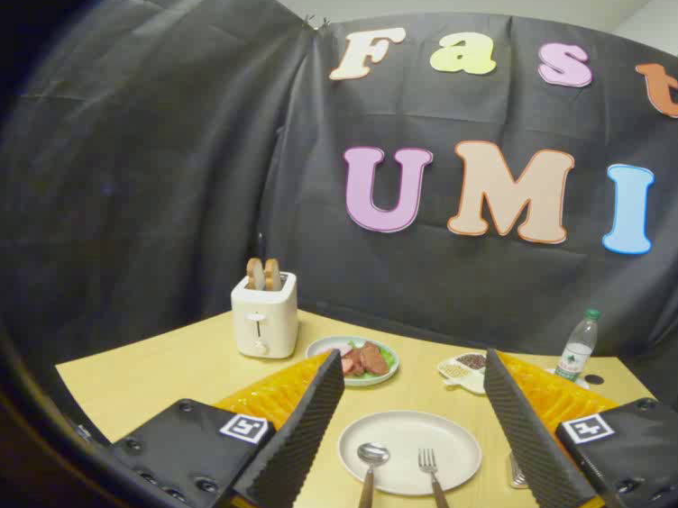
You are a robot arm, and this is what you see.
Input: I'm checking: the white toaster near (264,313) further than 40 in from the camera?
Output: No.
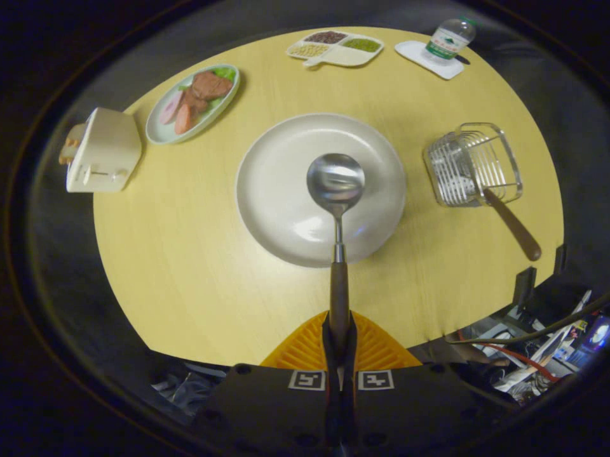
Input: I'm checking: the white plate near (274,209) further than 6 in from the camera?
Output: Yes.
